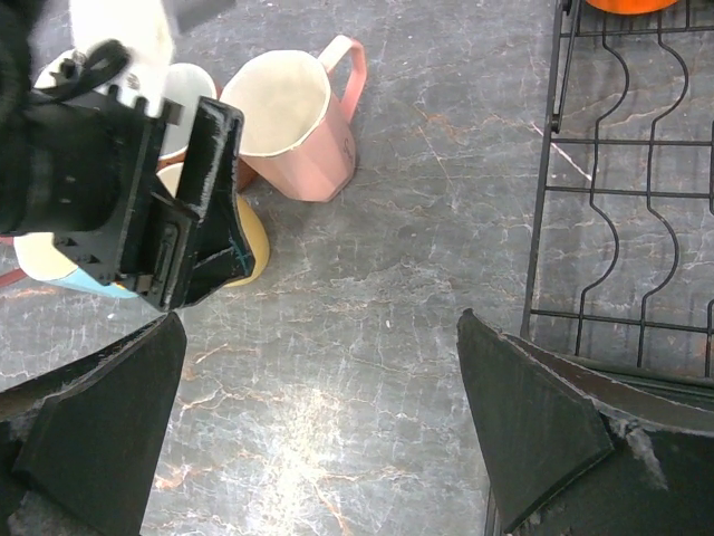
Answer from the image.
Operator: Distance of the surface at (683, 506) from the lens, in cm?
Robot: 6.1
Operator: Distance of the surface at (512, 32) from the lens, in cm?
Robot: 41.9
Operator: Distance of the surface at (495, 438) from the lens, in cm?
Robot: 11.9
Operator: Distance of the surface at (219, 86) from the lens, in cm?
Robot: 46.5
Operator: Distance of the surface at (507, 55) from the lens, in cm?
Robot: 41.4
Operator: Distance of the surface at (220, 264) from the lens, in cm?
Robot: 26.1
